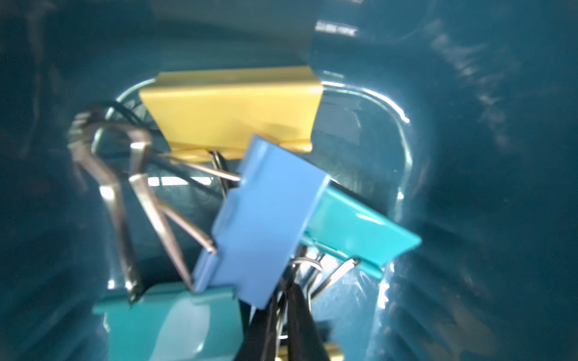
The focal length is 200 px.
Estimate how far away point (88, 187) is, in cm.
7.5
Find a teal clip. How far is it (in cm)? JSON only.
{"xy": [348, 229], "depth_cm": 8.9}
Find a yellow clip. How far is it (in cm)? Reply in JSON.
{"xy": [209, 108], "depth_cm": 6.8}
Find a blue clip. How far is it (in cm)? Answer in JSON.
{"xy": [268, 208], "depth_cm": 7.2}
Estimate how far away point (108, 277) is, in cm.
9.1
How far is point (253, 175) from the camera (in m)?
0.069
